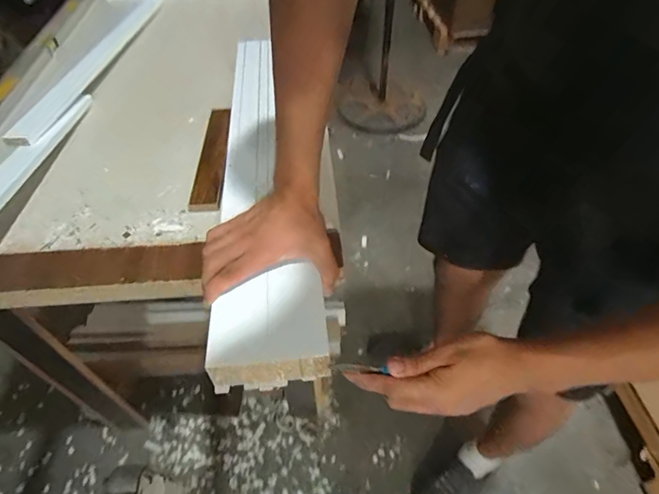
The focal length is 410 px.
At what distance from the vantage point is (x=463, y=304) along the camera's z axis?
938 mm

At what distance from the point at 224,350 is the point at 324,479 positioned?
2.830 ft

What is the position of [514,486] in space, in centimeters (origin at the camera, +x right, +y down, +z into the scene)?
(47.3, 61.3, 105.3)

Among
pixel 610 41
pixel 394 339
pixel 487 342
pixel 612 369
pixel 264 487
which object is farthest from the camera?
pixel 394 339

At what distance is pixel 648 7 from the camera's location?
51.8 cm

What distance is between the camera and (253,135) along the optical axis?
668 mm

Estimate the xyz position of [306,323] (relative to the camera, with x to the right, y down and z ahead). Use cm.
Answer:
(-2.4, 8.0, 42.7)

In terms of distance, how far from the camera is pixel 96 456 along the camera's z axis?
1.125 meters

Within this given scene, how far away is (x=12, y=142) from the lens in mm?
670

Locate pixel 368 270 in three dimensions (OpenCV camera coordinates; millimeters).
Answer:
(144, 91, 1554)

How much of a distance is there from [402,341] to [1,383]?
134.1 cm

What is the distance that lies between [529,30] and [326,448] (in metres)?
1.060

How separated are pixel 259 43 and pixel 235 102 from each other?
22.7 cm

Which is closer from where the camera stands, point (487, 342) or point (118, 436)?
point (487, 342)

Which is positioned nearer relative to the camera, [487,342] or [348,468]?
[487,342]

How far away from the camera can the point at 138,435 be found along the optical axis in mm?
1143

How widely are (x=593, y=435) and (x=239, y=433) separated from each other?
982 millimetres

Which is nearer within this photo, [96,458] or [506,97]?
[506,97]

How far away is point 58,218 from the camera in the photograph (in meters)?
0.626

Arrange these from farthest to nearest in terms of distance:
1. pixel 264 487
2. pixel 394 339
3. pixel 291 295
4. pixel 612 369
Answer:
1. pixel 394 339
2. pixel 264 487
3. pixel 291 295
4. pixel 612 369

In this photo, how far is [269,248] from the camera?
46.6 cm

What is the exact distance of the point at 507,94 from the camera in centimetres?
60.3

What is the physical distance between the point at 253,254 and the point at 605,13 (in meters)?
0.534
